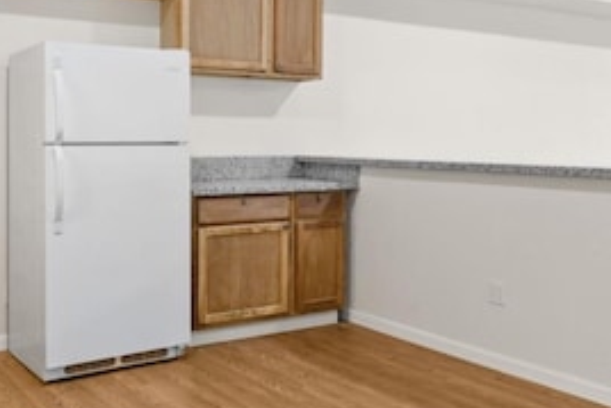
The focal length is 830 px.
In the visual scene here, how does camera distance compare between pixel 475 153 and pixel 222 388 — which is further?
pixel 475 153

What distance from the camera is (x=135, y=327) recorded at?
428cm

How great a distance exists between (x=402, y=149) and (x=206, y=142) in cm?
152

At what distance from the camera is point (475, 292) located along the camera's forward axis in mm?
4211

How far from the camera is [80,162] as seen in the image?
159 inches

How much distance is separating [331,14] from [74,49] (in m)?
2.06

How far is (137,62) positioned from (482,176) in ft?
5.90

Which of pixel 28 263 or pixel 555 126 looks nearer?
pixel 28 263

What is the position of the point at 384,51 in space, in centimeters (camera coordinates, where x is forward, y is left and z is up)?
(578, -56, 109)

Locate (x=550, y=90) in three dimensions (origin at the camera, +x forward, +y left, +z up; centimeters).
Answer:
(671, -206, 95)

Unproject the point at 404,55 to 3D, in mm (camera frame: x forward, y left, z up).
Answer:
(5889, -720, 1075)

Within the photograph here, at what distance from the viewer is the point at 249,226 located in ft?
15.6

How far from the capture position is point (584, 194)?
356 cm

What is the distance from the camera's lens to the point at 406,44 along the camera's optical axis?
232 inches

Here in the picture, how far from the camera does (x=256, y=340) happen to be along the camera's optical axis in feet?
15.7

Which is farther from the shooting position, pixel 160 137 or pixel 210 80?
pixel 210 80

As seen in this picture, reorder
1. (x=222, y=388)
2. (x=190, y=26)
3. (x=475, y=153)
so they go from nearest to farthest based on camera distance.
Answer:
1. (x=222, y=388)
2. (x=190, y=26)
3. (x=475, y=153)

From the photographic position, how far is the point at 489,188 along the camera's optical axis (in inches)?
161

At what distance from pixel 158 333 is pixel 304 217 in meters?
1.08

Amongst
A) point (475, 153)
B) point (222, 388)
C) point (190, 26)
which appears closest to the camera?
point (222, 388)

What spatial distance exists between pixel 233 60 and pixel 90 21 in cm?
81

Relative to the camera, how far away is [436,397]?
145 inches

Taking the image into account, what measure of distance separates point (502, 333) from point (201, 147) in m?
2.15
